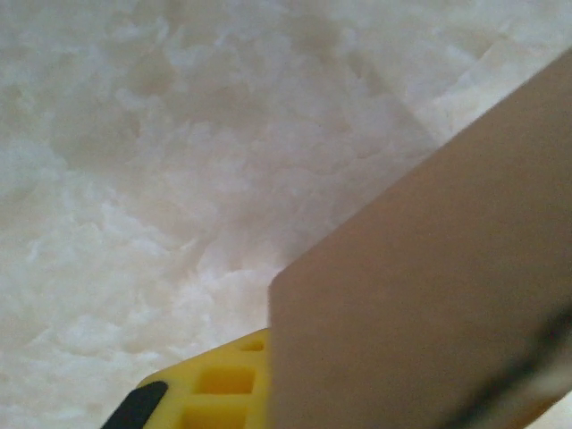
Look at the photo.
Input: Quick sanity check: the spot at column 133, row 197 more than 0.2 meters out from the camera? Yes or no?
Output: yes
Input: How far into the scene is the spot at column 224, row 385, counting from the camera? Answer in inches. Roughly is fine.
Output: around 3 inches
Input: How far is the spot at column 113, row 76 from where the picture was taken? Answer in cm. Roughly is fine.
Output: around 27 centimeters
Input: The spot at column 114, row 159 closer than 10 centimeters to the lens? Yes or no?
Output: no
